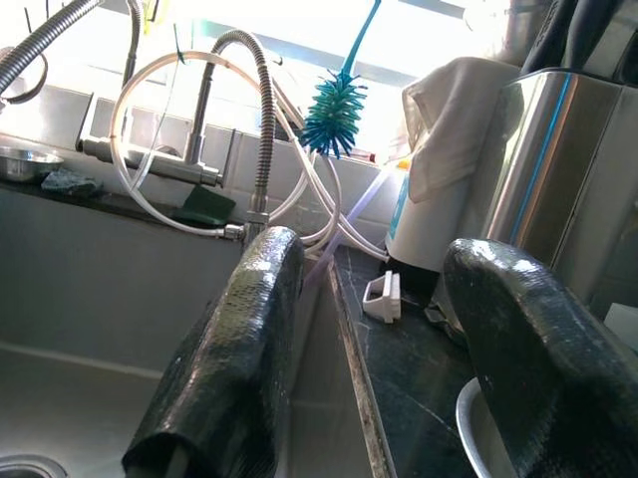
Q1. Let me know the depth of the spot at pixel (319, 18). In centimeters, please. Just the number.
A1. 55

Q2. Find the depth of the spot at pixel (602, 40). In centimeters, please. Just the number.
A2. 32

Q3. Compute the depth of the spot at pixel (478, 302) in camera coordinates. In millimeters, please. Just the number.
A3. 83

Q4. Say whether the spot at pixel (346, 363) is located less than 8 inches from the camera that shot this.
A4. Nope.

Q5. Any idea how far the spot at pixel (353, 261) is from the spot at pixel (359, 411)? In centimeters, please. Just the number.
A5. 29

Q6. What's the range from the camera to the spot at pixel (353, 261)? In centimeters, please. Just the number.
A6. 51

